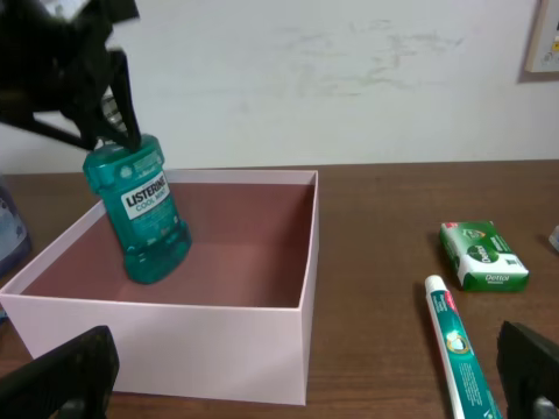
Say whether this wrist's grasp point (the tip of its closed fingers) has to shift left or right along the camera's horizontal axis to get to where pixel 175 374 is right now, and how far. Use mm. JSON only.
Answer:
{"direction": "left", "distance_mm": 74}

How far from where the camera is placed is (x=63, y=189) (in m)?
0.602

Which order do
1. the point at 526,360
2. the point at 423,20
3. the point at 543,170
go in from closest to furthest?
the point at 526,360
the point at 423,20
the point at 543,170

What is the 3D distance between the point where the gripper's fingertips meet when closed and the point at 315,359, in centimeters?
21.6

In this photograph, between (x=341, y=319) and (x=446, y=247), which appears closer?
(x=341, y=319)

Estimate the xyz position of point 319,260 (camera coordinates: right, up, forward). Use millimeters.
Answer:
(44, -54, 402)

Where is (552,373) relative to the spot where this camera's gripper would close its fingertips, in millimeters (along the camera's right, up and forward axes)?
(49, 2, -24)

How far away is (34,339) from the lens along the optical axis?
0.839 ft

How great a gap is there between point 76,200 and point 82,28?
1.183 feet

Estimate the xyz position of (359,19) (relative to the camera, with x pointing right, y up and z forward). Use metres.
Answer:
(0.112, 0.265, 0.517)

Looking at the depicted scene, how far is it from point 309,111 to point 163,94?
0.225 m

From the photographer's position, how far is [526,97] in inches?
22.02

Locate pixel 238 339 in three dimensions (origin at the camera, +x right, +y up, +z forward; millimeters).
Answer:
(-24, -78, 227)

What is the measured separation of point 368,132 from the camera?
599 millimetres

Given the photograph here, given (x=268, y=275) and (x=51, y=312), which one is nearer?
(x=51, y=312)

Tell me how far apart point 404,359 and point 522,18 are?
19.81 inches

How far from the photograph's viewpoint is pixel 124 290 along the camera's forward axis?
0.377 meters

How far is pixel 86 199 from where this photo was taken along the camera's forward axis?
564 millimetres

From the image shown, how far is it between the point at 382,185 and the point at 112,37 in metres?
0.443

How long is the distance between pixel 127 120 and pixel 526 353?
312 millimetres

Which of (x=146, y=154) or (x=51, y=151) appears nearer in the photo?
(x=146, y=154)

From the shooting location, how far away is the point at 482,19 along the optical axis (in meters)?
0.508

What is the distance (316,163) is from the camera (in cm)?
63.2

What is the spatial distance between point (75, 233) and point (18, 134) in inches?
17.27

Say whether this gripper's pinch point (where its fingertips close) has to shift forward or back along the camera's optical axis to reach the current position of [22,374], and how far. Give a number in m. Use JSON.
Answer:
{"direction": "back", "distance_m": 0.024}

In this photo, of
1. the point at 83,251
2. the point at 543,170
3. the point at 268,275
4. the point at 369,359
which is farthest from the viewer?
the point at 543,170

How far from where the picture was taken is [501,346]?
9.0cm
